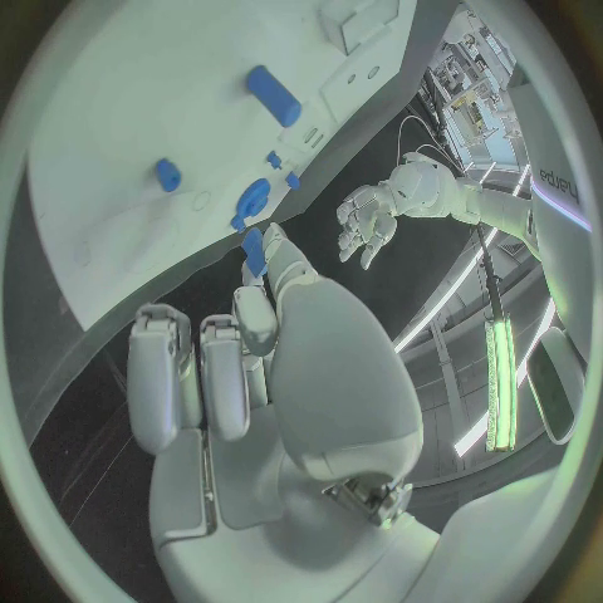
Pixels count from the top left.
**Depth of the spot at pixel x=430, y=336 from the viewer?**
Roughly 237.5 cm from the viewpoint.

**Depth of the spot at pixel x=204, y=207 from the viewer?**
Roughly 16.2 cm from the viewpoint.

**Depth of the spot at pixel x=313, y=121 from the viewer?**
Roughly 17.2 cm from the viewpoint.

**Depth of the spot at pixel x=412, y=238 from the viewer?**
Roughly 104.0 cm from the viewpoint.

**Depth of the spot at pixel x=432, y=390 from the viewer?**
Roughly 209.9 cm from the viewpoint.

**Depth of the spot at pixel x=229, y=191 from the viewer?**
Roughly 17.9 cm from the viewpoint.

